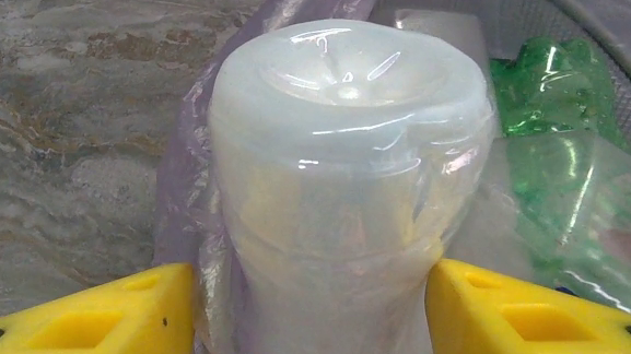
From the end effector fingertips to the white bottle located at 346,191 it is 0.030 meters.
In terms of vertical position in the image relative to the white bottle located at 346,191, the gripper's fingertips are further down.
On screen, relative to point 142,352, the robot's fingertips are higher.
